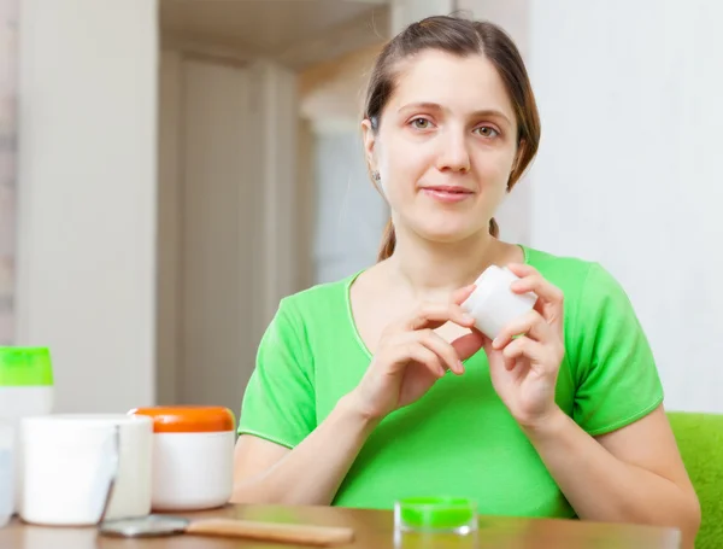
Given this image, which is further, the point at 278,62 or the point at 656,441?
the point at 278,62

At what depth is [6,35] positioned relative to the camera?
272 cm

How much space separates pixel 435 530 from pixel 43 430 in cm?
28

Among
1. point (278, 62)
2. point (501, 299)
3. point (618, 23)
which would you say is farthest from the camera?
point (278, 62)

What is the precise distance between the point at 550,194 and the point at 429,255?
5.06 ft

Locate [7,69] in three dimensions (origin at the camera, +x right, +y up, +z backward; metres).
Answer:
(-0.94, 0.55, -2.74)

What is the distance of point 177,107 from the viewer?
393 centimetres

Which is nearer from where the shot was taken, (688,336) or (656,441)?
(656,441)

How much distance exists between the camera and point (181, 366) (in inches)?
155

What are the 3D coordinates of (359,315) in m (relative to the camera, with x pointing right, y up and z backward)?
(0.00, -0.05, -1.22)

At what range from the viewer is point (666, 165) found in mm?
2195

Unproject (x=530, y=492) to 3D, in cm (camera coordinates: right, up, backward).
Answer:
(17, -22, -105)

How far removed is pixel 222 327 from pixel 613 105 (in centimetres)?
205

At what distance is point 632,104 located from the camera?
235cm

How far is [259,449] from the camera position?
1.17m

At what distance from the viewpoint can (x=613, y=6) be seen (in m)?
2.45

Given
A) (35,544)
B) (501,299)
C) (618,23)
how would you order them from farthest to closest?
(618,23) > (501,299) > (35,544)

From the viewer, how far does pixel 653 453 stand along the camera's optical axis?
3.40 feet

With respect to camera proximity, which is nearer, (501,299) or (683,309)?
(501,299)

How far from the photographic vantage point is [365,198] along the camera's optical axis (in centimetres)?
424

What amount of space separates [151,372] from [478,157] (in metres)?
1.93

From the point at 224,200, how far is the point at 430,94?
9.83 ft

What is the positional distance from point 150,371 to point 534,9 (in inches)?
56.9
